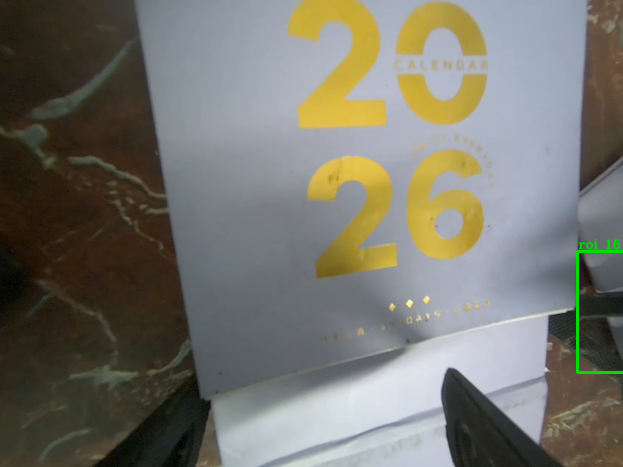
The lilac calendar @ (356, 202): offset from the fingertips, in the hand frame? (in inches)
0.4 in right; 2.3 in up; 0.8 in forward
